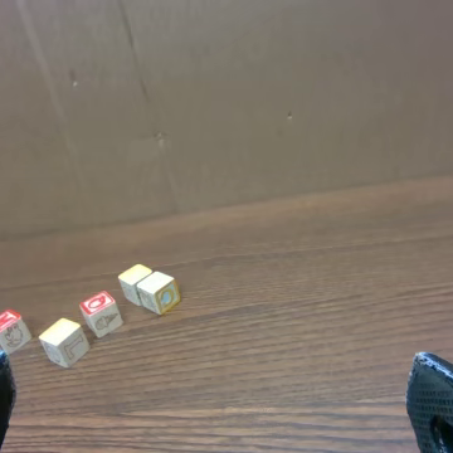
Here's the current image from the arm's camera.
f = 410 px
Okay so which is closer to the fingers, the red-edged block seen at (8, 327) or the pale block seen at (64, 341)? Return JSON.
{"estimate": "pale block"}
